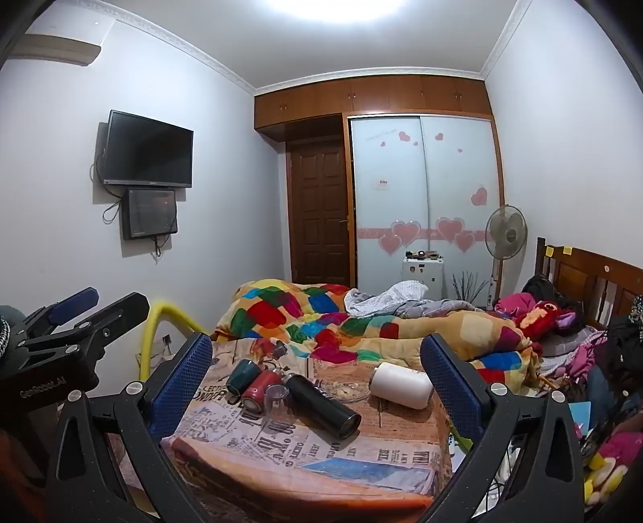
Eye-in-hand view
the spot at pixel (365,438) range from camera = 0.40m
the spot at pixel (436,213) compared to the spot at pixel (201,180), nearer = The spot at pixel (201,180)
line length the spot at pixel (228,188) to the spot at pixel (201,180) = 0.37m
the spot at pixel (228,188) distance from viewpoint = 2.08m
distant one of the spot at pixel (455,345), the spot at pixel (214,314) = The spot at pixel (214,314)
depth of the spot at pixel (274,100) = 2.28m
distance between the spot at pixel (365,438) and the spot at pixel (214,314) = 1.79m
